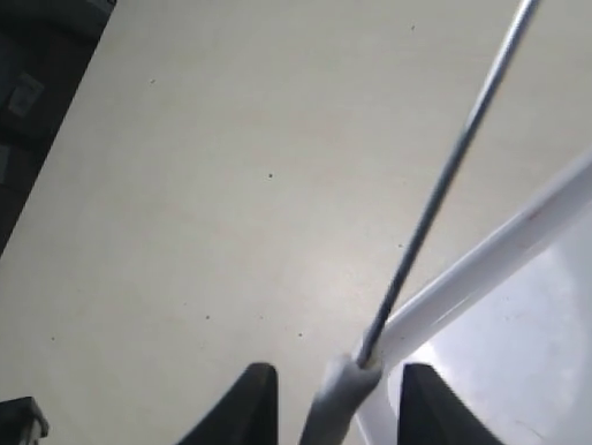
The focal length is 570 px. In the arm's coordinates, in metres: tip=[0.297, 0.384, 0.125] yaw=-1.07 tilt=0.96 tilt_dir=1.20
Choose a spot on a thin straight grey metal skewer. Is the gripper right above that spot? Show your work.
Thin straight grey metal skewer: at (522, 17)
Going straight down, the gripper lands at: (572, 426)
Offset right in the picture ~ -0.004 m
Offset up in the picture ~ 0.194 m
Picture right, in the arm's axes = (cos(yaw), sin(yaw)) = (cos(-1.07), sin(-1.07)) = (0.480, -0.877)
Picture up, in the arm's axes = (-sin(yaw), cos(yaw)) = (0.877, 0.480)
Move = offset right * picture right + offset up * picture up = -0.004 * (0.480, -0.877) + 0.194 * (0.877, 0.480) = (0.168, 0.097) m
New position = tip + move = (0.297, 0.384) + (0.168, 0.097) = (0.465, 0.481) m
Distance to move = sqrt(0.168**2 + 0.097**2) = 0.194 m
Lined up (within 0.02 m)? 0.194 >= 0.02, so no
